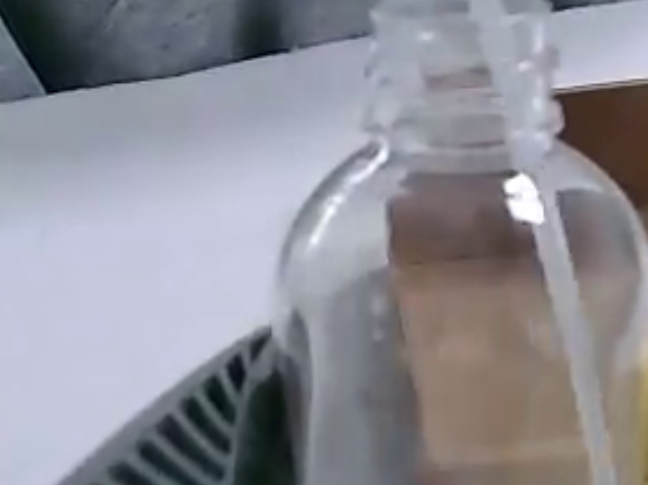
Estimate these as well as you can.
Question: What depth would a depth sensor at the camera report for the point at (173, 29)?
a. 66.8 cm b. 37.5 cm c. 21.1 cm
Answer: b

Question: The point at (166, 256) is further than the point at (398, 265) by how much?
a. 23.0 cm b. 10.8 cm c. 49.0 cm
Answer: a

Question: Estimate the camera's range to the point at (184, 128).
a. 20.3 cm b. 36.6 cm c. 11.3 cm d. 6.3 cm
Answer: b

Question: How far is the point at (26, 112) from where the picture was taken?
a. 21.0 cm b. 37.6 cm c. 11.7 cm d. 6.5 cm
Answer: b

